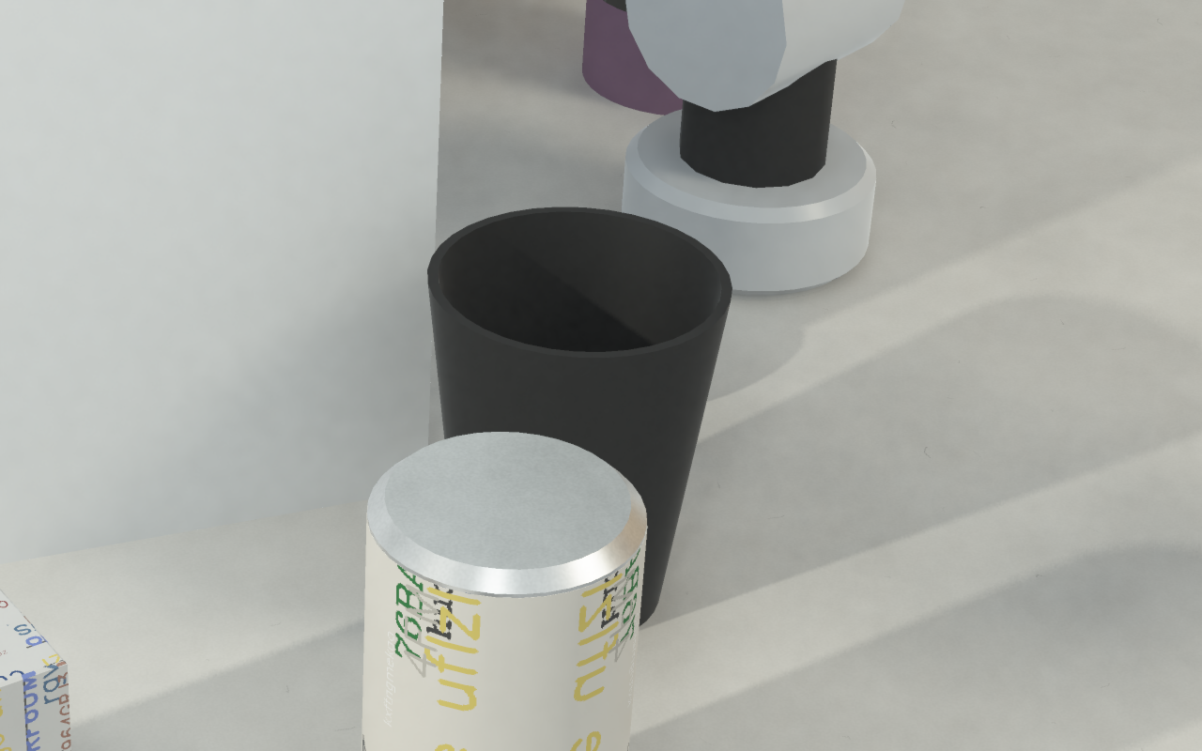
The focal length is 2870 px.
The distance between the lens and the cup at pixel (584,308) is 846 mm.
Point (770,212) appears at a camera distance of 994 mm.
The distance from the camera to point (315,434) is 868 mm.
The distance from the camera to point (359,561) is 859 mm.
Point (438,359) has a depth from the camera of 802 mm.
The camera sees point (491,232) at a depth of 826 mm.
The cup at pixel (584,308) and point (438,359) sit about 62 mm from each other.
